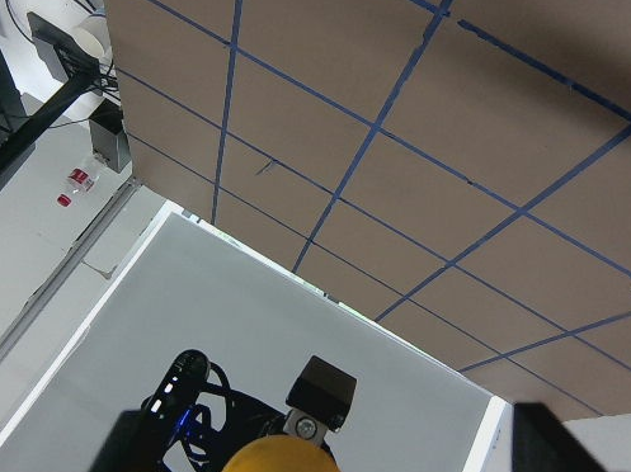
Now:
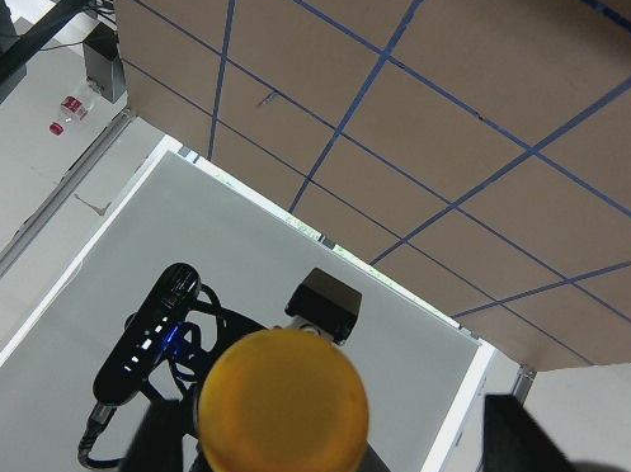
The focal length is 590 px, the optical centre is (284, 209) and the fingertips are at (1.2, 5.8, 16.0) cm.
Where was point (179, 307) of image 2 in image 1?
[190, 390]
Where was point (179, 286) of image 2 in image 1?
[190, 370]
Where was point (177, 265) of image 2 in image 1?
[188, 352]
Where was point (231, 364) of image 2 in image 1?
out of view
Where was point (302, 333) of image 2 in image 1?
[298, 430]
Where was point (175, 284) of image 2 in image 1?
[187, 369]
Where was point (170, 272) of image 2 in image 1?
[182, 358]
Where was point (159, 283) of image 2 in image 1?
[171, 369]
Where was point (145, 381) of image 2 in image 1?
[160, 462]
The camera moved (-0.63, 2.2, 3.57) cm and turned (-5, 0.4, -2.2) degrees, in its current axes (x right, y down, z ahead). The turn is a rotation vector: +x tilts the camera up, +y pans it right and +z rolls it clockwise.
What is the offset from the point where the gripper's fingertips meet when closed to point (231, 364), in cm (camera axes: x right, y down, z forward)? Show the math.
In image 1: out of view, so can't triangulate
Estimated depth: about 14.1 cm
Right of the camera = (x - centre x) * depth / focal length = (231 - 284) * 14.1 / 590 = -1.3 cm
Down from the camera = (y - centre y) * depth / focal length = (364 - 209) * 14.1 / 590 = 3.7 cm
From the fingertips = (right, down, depth) - fingertips = (-1.3, 3.7, 14.1) - (1.2, 5.8, 16.0) = (-2.5, -2.1, -1.9) cm
Would the fingertips close on that exact spot? no
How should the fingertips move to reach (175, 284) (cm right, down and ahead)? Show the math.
In image 1: (187, 369)
Lens distortion: small
With the camera's turn undone = (187, 369) rotated by (5, -0.4, 2.2) degrees = (180, 311)
Disparity in y = 311 - 284 = 27 px
Pixels from centre = 311 - 209 = 102 px
Depth = (focal length * move down - pixels from centre * move ahead) / disparity = (590 * 2.2 - 102 * 3.57) / 27 = (1298 - 364.14) / 27 = 933.86 / 27 = 34.6 cm
Right of the camera = (x - centre x) * depth / focal length = (175 - 284) * 34.6 / 590 = -6.4 cm
Down from the camera = (y - centre y) * depth / focal length = (284 - 209) * 34.6 / 590 = 4.4 cm
From the fingertips = (right, down, depth) - fingertips = (-6.4, 4.4, 34.6) - (1.2, 5.8, 16.0) = (-7.6, -1.4, 18.6) cm
Would the fingertips close on that exact spot? no
